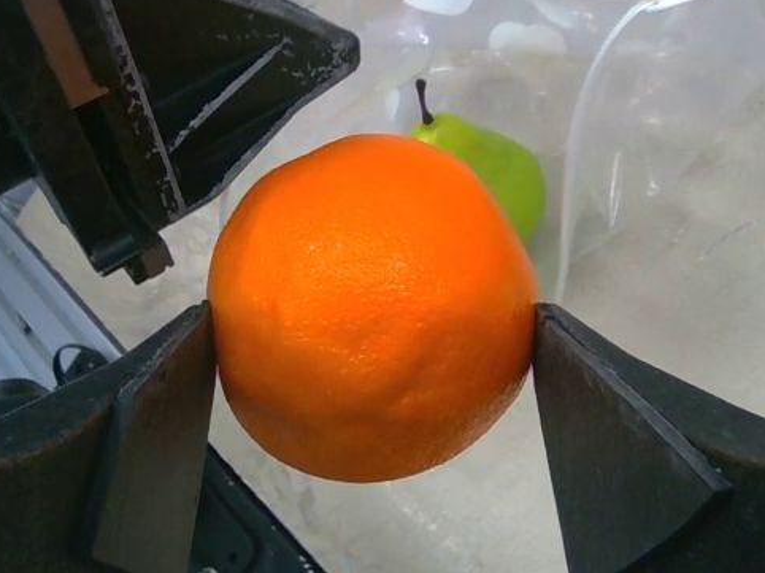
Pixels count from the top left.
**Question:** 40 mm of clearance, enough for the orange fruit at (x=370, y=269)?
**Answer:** Nope.

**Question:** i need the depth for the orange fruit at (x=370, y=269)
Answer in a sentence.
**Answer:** The camera is separated from the orange fruit at (x=370, y=269) by 129 mm.

